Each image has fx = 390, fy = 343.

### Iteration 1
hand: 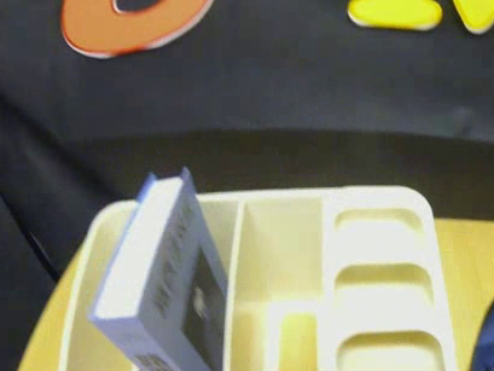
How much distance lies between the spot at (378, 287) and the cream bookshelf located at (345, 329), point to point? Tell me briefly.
Estimated: 5.3 centimetres.
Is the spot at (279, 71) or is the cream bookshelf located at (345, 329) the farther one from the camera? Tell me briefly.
The more distant is the spot at (279, 71).
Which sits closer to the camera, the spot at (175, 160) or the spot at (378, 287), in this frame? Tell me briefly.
The spot at (378, 287) is nearer.

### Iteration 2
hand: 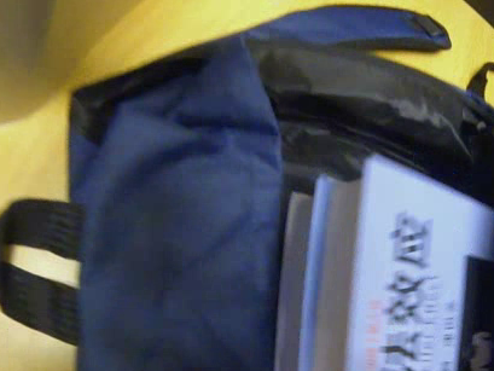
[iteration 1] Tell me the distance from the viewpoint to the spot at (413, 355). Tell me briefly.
Depth: 24.5 centimetres.
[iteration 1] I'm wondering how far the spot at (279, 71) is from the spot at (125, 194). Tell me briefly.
Straight line: 36.5 centimetres.

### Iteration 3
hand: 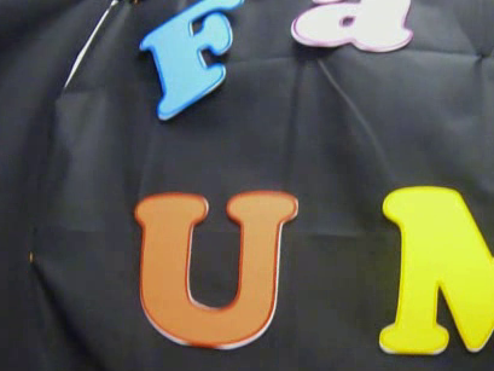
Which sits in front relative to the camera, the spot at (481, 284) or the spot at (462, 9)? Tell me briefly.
The closer one is the spot at (481, 284).
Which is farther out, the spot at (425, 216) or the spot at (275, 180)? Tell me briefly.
The spot at (275, 180).
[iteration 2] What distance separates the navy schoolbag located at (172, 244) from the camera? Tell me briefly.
17.2 centimetres.
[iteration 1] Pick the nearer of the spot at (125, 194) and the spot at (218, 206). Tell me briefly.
It's the spot at (218, 206).
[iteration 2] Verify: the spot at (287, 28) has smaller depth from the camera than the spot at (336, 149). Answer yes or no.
no
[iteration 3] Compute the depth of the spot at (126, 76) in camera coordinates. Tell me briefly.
76.2 centimetres, roughly.
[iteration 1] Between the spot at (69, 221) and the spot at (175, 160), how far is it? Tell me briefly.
Around 31.8 centimetres.
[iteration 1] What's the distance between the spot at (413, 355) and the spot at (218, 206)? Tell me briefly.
Close to 23.6 centimetres.
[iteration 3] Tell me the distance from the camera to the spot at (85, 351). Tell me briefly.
Close to 65.4 centimetres.
